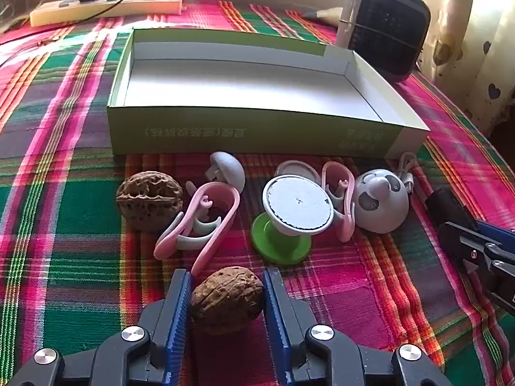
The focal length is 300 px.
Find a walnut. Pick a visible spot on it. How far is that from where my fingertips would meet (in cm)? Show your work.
Where the fingertips would meet: pixel (224, 278), depth ≈ 13.1 cm
Walnut: pixel (223, 305), depth ≈ 10.2 cm
Forward = object depth - fingertip depth = 10.2 - 13.1 = -2.9 cm
Right of the fingertips ≈ 0.0 cm
Down from the fingertips ≈ 0.3 cm
Straight-line distance = √(forward² + right² + down²) = √((-2.9)² + 0.0² + 0.3²) = 2.9 cm
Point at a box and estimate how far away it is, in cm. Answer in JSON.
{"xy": [205, 91], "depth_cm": 23.3}
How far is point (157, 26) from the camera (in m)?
0.339
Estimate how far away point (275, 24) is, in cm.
42.3
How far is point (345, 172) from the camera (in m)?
0.169
